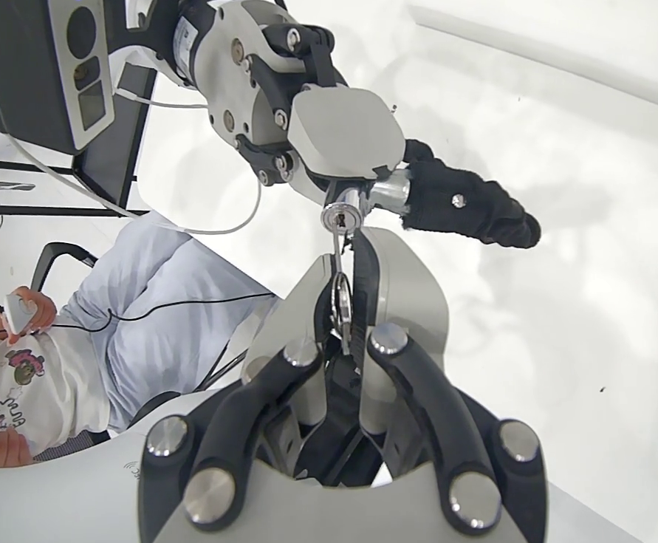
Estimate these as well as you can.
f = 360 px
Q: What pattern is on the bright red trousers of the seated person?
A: The seated person's trousers are not bright red but a plain pale blue-grey.
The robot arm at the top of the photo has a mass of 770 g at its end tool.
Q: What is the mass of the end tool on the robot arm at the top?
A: 770 g
Q: Would you say the spot at pixel [456, 9] sits under 0.5 m away from the camera?
A: Yes.
Q: Estimate depth: the black sleeve located at [470, 207]. In meters, please.
A: 0.166 m.
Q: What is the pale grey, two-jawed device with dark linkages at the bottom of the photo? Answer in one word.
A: Gripper
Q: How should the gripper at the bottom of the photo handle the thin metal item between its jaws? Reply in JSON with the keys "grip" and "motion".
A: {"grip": "firm enough that the thin metal does not slip or twist", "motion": "slow and straight, without bending it sideways"}
Q: Need depth of the spot at pixel [96, 476] from the camera. In meters, please.
A: 0.344 m.
